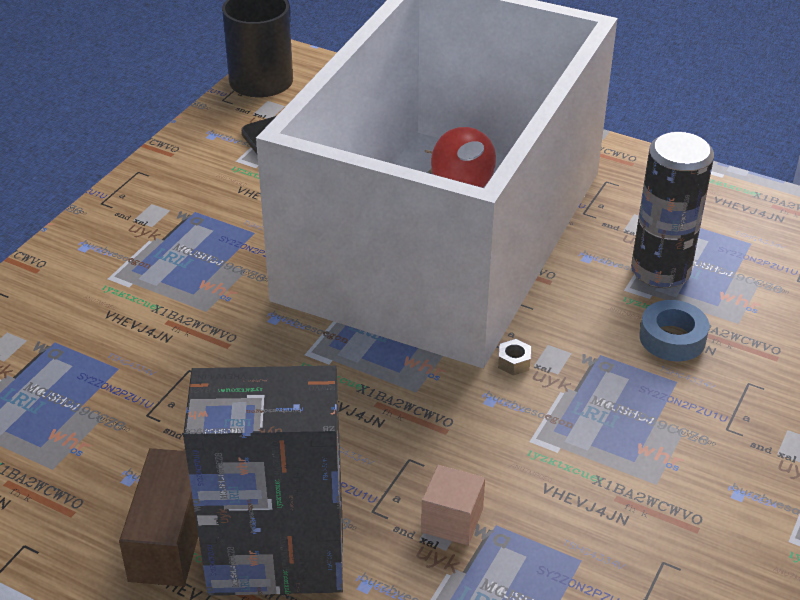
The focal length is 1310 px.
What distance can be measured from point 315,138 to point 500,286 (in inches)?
7.93

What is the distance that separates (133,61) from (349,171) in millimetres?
2107

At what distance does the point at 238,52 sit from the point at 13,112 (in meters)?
1.62

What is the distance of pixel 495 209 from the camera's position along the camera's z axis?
97.3 centimetres

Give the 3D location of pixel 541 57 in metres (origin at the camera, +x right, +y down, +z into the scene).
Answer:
(0.131, -0.224, 1.212)

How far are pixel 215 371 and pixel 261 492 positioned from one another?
0.271 ft

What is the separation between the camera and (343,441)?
3.332 ft

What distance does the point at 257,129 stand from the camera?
1.32 metres

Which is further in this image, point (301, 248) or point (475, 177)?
point (475, 177)

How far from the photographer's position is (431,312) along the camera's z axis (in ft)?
3.49

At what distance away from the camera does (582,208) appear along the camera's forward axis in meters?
1.24

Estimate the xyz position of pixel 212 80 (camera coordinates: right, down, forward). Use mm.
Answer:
(-418, -489, 2927)

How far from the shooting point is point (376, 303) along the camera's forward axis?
1.08m

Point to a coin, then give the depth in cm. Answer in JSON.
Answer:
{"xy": [470, 151], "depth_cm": 119.5}

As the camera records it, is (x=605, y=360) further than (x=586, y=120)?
No

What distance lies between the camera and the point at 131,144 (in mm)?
2738

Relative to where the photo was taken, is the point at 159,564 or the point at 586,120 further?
the point at 586,120

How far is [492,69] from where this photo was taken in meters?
1.24
